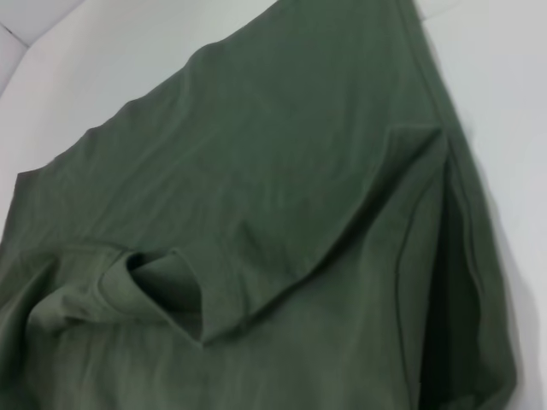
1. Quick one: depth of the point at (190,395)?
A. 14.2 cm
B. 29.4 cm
B
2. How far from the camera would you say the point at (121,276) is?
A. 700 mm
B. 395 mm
B
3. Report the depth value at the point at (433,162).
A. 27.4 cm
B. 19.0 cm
A
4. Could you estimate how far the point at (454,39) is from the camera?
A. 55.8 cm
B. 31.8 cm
B
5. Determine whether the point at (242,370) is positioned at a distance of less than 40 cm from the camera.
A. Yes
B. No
A
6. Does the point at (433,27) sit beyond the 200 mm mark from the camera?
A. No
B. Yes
B
